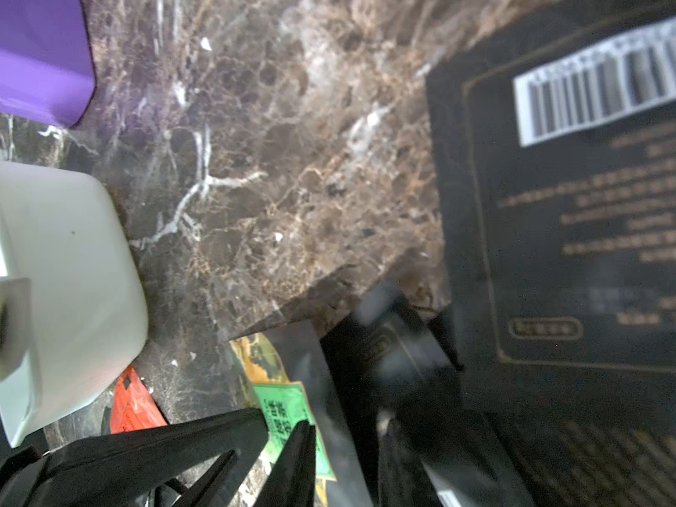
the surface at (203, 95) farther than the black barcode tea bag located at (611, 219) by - 8.6 centimetres
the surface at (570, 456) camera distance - 7.5 centimetres
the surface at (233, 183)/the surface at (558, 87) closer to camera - the surface at (558, 87)
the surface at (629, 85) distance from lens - 6.3 centimetres
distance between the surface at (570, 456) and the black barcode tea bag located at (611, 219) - 5.8 centimetres
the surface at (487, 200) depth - 8.2 centimetres
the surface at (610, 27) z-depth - 6.4 centimetres
